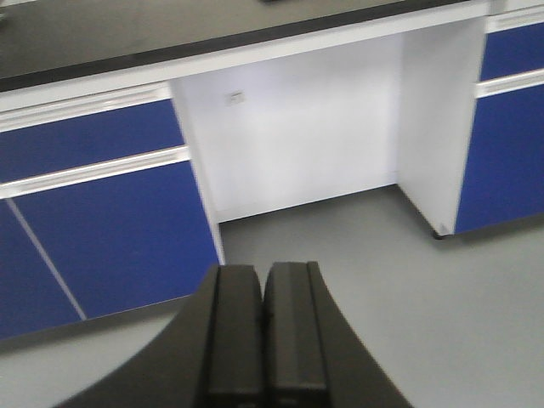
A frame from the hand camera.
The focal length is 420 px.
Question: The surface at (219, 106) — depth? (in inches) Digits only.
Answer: 47.7

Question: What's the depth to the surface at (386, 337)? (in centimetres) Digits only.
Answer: 100.2

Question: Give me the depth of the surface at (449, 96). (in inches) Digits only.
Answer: 39.4

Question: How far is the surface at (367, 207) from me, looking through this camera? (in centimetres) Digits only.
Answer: 138.0

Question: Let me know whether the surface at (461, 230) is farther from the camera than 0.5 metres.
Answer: yes

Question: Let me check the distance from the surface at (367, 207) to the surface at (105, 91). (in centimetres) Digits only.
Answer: 90.3

